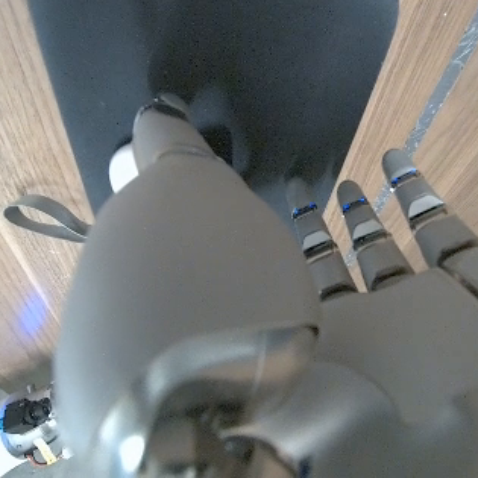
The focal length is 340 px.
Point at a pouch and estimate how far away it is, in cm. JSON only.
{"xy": [248, 37], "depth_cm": 13.4}
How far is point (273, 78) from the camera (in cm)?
15.0
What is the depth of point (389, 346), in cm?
6.1
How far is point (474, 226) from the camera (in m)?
0.518
